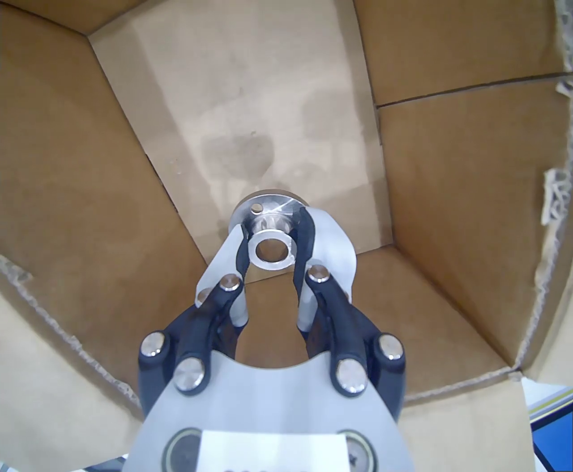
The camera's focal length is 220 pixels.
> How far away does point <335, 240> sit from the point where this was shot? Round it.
10 cm
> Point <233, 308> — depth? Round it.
9 cm
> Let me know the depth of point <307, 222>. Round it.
11 cm
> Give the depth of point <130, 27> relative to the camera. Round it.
16 cm
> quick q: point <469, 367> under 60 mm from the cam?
No
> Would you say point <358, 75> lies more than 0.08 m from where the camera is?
Yes
